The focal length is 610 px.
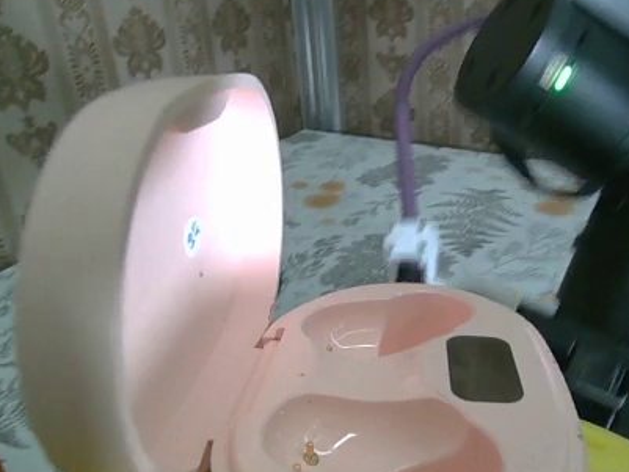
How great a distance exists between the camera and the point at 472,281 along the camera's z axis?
0.46 meters

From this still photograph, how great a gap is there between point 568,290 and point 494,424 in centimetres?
18.6

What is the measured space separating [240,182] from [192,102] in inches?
1.13

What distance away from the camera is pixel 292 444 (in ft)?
0.21

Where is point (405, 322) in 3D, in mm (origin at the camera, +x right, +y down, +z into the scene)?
(14, 13, 91)

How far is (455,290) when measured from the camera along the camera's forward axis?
9.2 cm

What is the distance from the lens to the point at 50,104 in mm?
593

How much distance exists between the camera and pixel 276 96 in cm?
85.9

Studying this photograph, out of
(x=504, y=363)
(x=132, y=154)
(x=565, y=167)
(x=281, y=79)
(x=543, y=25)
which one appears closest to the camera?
(x=132, y=154)

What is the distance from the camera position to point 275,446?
0.203 feet

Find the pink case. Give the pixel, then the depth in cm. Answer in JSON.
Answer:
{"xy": [389, 455], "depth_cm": 6.1}

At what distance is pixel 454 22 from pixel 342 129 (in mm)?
241

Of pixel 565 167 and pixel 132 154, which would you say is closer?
pixel 132 154

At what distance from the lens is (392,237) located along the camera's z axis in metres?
0.25

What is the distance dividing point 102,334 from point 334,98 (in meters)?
0.89

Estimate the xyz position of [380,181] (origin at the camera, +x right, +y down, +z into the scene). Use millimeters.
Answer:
(75, -62, 688)

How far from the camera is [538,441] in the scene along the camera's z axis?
2.28 inches

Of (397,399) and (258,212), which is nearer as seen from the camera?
(397,399)
